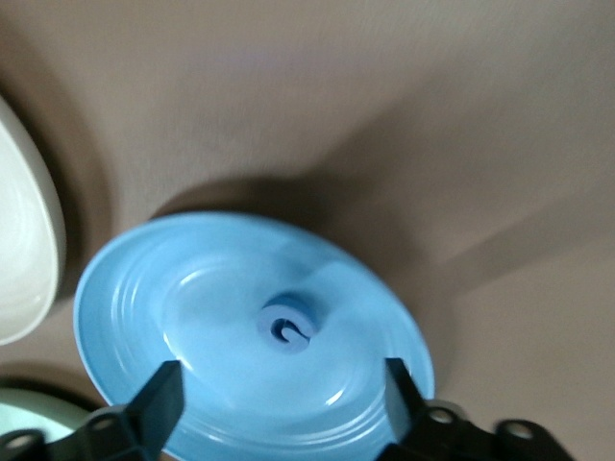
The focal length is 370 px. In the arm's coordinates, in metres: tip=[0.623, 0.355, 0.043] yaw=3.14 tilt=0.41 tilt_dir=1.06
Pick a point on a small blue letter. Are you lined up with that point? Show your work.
Small blue letter: pixel (286, 325)
Spot straight below the gripper: (299, 323)
Error right in the picture ≈ -0.007 m
Error up in the picture ≈ -0.003 m
Picture right, in the arm's axes = (cos(yaw), sin(yaw)) = (cos(3.14), sin(3.14)) = (-1.000, 0.002)
Picture up, in the arm's axes = (-sin(yaw), cos(yaw)) = (-0.002, -1.000)
Move = error right × picture right + error up × picture up = -0.007 × (-1.000, 0.002) + (-0.003) × (-0.002, -1.000) = (0.007, 0.003) m
Goal = tip + move = (0.623, 0.355) + (0.007, 0.003) = (0.630, 0.358) m
Distance to move = √(0.007² + 0.003²) = 0.008 m
Lined up (within 0.02 m)? 0.008 < 0.02, so yes
